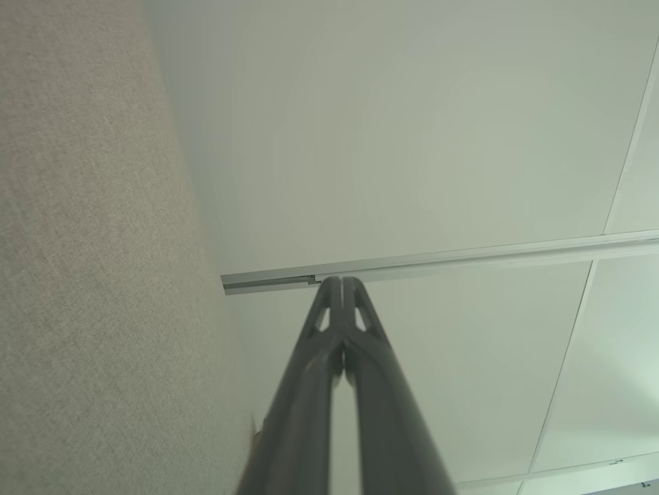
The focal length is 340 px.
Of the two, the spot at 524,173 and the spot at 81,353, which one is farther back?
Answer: spot at 524,173
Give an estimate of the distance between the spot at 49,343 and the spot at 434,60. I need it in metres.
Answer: 0.517
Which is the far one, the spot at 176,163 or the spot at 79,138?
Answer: spot at 176,163
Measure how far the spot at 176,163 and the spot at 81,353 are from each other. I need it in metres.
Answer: 0.207
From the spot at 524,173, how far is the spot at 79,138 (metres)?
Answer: 0.580
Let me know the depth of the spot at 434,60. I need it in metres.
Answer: 0.465
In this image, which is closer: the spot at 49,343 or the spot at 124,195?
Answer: spot at 49,343
